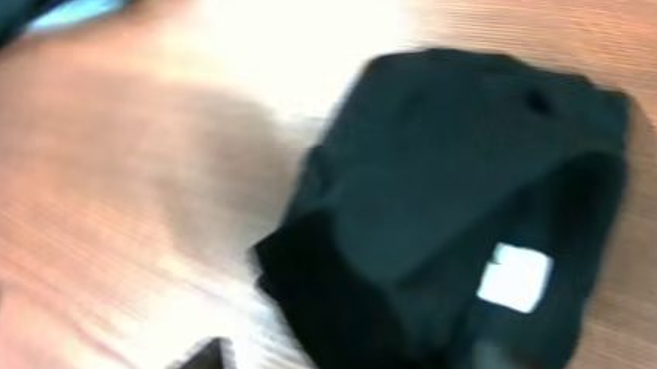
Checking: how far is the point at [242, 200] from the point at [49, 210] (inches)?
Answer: 8 in
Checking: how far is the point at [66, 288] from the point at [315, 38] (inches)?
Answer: 13 in
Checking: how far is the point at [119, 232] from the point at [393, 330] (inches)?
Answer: 10 in
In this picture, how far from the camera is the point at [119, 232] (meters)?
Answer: 0.44 m
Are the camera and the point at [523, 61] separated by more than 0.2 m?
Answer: yes
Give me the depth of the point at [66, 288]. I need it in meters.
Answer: 0.47 m
